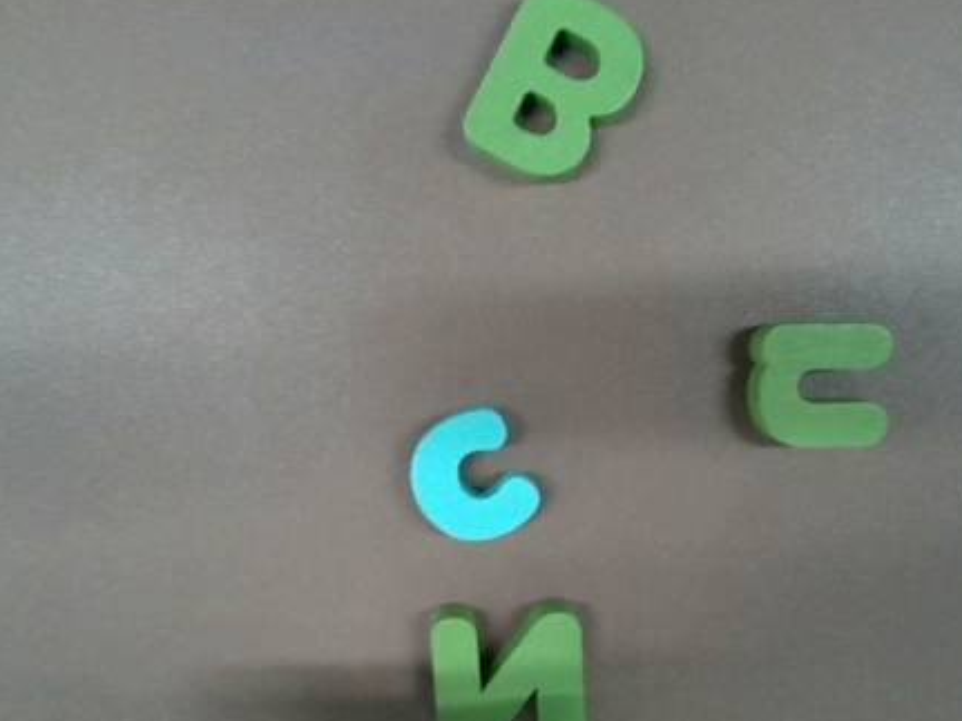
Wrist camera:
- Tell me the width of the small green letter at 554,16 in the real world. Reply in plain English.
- 2.4 centimetres, roughly.
